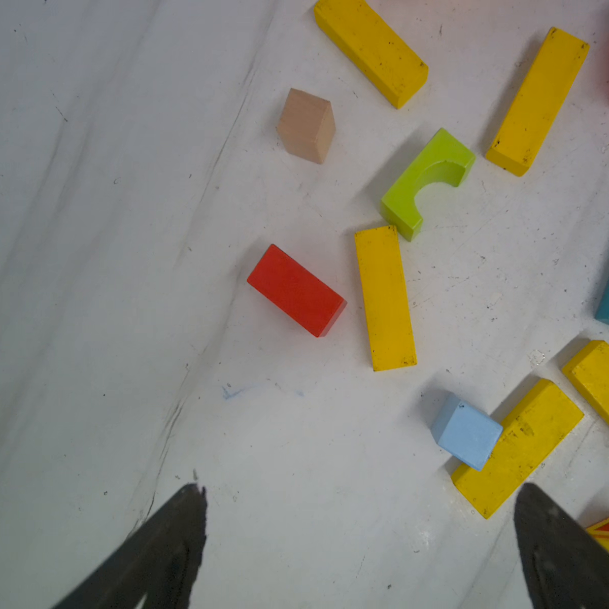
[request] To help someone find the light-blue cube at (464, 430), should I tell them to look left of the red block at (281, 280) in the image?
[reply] No.
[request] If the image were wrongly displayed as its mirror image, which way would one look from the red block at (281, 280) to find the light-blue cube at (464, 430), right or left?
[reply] Left.
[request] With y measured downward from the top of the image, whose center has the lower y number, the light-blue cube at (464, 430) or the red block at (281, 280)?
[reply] The red block.
